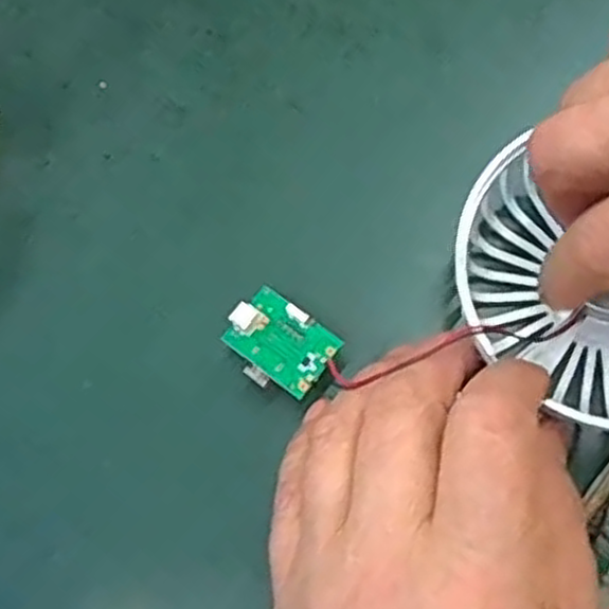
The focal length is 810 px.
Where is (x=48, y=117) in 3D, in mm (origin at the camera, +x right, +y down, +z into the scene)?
(-82, -61, 276)

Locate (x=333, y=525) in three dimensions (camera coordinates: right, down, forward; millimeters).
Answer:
(7, 50, 187)

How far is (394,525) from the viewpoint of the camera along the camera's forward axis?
175 mm

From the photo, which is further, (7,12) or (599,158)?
(7,12)

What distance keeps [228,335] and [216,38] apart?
0.107m

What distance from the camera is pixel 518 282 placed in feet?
0.793

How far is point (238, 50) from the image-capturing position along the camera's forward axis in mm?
277

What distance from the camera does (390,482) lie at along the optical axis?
18.0 centimetres

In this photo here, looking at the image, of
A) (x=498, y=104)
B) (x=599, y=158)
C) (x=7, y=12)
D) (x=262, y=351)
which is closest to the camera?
(x=599, y=158)

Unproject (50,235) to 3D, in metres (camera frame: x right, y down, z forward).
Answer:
(-0.079, -0.022, 0.267)

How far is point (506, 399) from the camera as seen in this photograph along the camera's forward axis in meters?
0.178

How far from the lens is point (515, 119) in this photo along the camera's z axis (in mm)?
258

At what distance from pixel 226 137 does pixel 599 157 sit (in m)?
0.130

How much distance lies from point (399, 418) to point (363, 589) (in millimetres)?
38

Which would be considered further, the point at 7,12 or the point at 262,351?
the point at 7,12

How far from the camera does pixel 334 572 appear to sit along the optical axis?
0.594ft

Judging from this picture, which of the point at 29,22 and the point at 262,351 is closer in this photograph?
the point at 262,351

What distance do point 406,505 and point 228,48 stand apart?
17.1 centimetres

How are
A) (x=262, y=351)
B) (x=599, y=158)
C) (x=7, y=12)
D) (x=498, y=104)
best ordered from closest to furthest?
(x=599, y=158) → (x=262, y=351) → (x=498, y=104) → (x=7, y=12)

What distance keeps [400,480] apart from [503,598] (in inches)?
1.30

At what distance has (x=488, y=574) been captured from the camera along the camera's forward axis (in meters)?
0.162

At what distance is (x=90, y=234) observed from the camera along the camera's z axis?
26.7 cm

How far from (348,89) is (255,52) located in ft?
0.114
